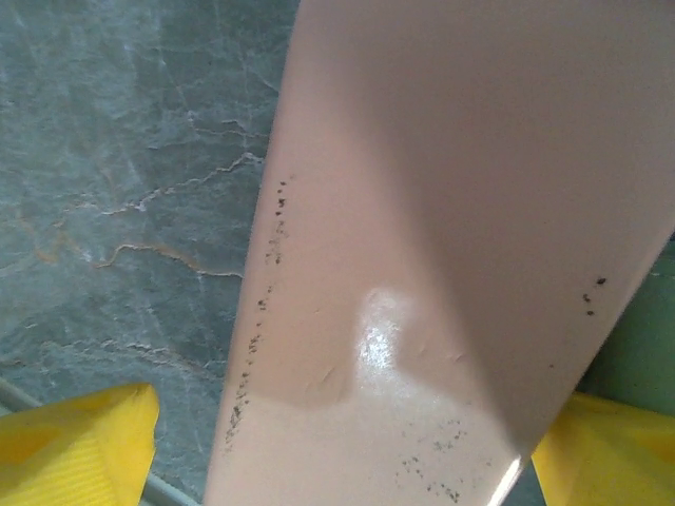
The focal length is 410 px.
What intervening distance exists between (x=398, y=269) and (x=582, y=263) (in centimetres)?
3.1

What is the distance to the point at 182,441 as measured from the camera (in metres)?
0.17

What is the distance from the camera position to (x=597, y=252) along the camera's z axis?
0.07 m

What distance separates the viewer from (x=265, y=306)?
0.281 ft

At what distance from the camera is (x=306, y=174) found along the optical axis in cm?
7.5

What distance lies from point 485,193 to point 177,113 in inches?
3.90

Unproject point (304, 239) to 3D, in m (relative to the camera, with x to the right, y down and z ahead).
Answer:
(-0.007, -0.002, 0.079)

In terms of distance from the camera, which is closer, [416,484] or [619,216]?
[619,216]

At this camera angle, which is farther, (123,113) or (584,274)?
(123,113)

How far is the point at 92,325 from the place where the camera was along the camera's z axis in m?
0.17

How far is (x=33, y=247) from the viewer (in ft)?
0.58

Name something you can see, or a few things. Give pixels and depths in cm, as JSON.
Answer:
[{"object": "pink case", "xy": [443, 211], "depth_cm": 7.1}]

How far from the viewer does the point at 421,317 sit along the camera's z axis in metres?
0.08

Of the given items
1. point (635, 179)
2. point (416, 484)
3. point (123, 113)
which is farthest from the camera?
point (123, 113)

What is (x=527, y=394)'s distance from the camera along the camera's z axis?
3.03 inches

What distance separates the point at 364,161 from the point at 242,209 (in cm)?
6.4

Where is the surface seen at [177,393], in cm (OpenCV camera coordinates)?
(-6.5, 5.7, 16.2)

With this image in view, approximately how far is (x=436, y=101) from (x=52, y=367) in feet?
0.71
